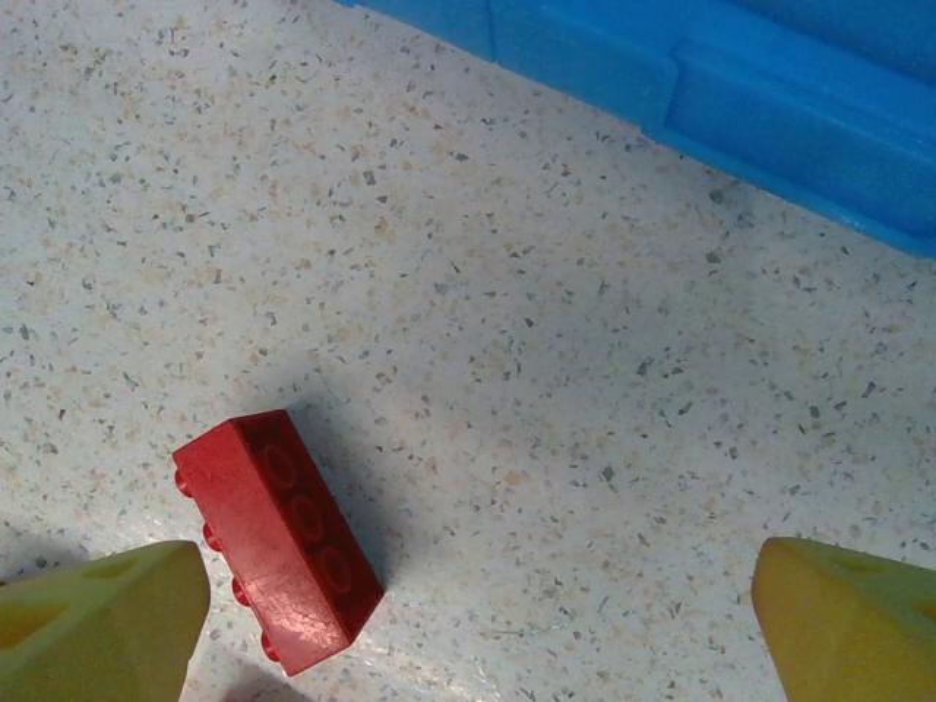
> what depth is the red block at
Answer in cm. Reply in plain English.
I'd say 14.1 centimeters.
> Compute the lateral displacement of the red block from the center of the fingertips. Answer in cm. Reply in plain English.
Something like 4.8 centimeters left.
